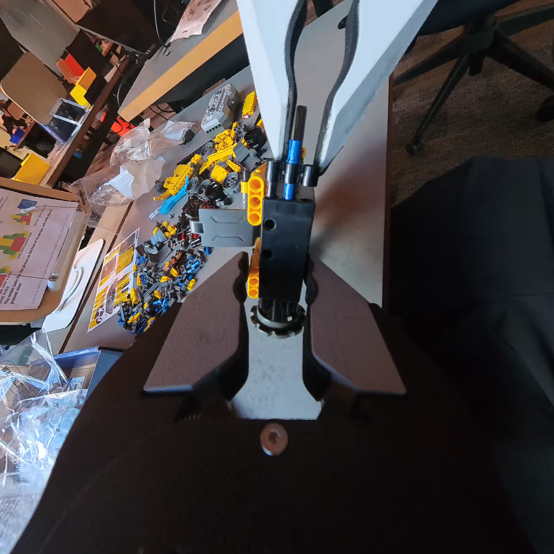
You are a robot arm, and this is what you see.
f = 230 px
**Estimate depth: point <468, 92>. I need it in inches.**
37.7 inches

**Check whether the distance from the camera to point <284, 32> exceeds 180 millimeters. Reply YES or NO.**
NO

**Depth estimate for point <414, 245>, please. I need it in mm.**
316 millimeters

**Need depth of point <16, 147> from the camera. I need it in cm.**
435.9 centimeters

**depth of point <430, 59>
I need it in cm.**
91.7 centimeters

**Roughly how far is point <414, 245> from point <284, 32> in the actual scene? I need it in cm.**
30.5 centimeters

